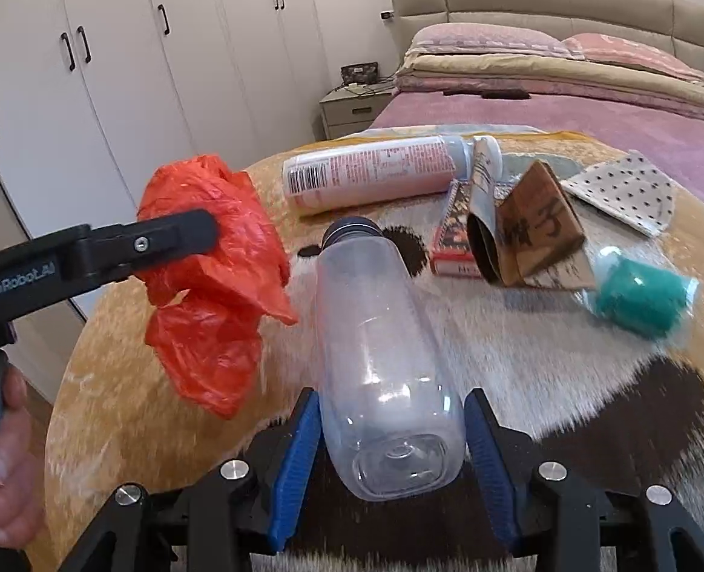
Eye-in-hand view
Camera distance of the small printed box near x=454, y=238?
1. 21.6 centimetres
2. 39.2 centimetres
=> 1
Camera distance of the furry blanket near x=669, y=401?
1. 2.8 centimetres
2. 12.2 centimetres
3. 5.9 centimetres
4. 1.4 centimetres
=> 2
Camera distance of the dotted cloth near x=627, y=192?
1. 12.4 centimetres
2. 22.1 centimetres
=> 2
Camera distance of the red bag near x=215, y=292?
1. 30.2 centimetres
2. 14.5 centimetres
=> 2
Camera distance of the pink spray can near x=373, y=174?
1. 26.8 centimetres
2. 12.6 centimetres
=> 1
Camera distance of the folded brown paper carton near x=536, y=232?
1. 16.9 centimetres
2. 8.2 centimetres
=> 1
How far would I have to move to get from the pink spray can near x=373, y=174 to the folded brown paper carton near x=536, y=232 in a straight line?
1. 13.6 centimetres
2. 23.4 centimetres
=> 1
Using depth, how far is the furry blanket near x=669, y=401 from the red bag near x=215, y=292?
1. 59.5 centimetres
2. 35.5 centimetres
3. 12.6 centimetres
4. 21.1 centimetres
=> 4
